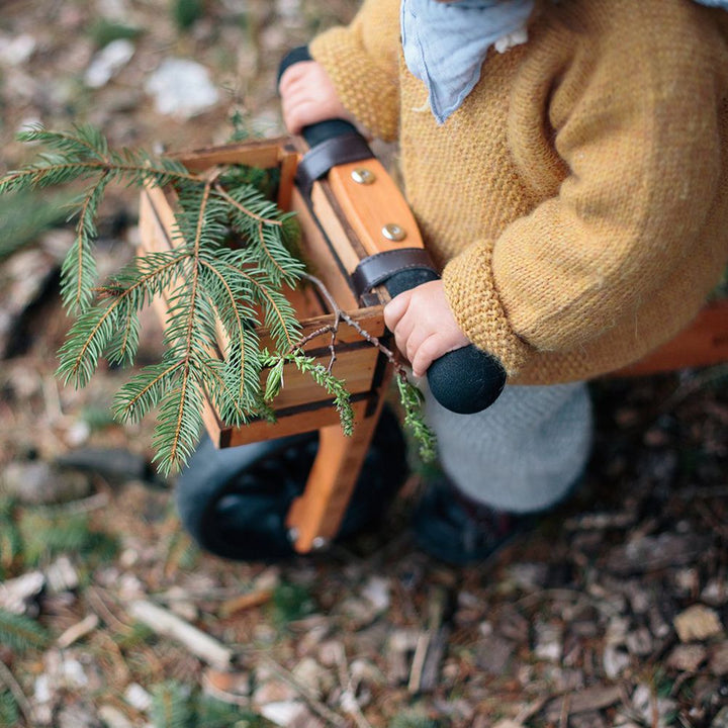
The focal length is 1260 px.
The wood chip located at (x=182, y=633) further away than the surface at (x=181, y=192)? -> Yes
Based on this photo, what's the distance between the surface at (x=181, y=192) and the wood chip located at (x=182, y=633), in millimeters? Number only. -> 413
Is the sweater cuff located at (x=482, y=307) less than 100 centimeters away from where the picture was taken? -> Yes
